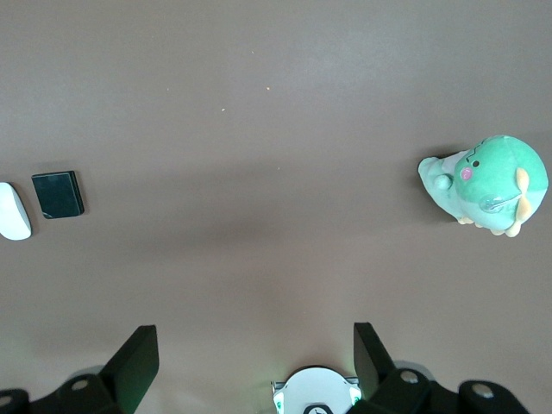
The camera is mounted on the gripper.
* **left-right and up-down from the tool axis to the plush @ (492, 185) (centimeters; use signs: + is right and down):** [+28.2, -5.8]
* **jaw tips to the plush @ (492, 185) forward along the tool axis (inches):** 10.1
